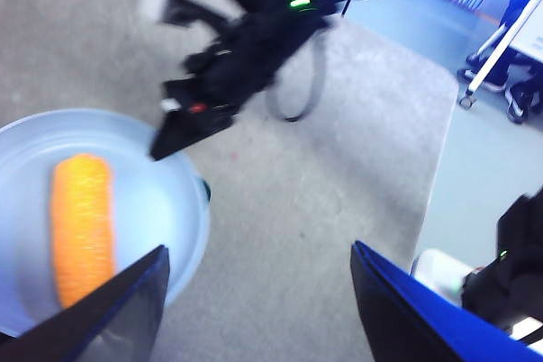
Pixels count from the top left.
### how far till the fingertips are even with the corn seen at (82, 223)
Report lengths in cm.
17.1

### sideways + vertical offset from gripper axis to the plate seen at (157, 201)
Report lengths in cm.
9.8 to the left, 10.1 down

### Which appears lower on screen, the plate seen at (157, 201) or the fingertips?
The fingertips.

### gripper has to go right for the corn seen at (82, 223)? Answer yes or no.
No.

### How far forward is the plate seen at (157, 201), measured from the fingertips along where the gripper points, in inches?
9.3

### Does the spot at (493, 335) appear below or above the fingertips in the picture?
Below.

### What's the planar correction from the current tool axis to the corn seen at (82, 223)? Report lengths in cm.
13.8 to the left, 8.8 down

